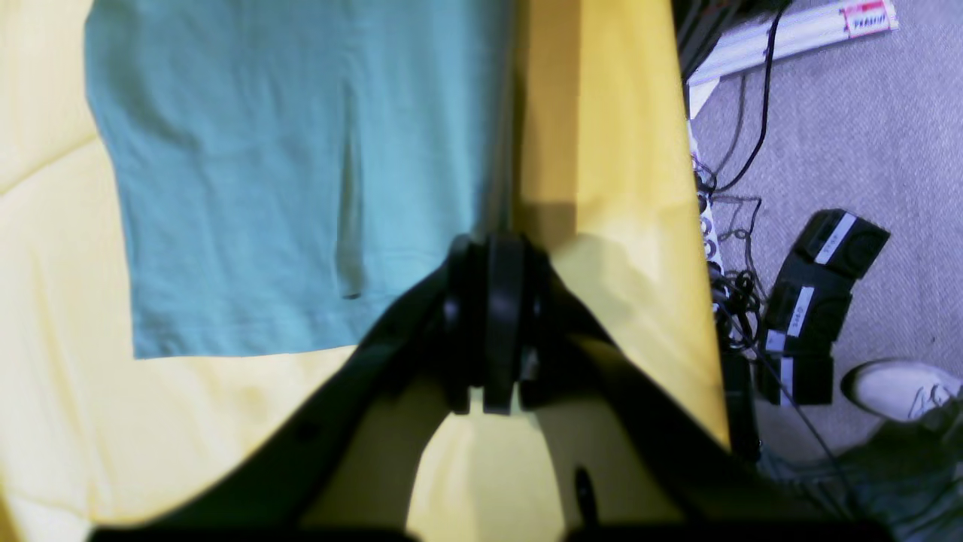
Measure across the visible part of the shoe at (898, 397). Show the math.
Physical size ≈ 11.6 cm
Opposite edges: (895, 421), (905, 360)
Size in pixels = sqrt((905 - 895)^2 + (421 - 360)^2) = 62 px
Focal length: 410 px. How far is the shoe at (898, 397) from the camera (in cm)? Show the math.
Distance from the camera = focal length * physical size / size in pixels = 410 * 11.6 / 62 = 76.7 cm
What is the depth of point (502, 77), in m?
0.161
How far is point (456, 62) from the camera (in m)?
0.164
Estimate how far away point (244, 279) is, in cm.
21.1
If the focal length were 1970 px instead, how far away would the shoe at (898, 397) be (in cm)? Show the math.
Distance from the camera = focal length * physical size / size in pixels = 1970 * 11.6 / 62 = 368.6 cm
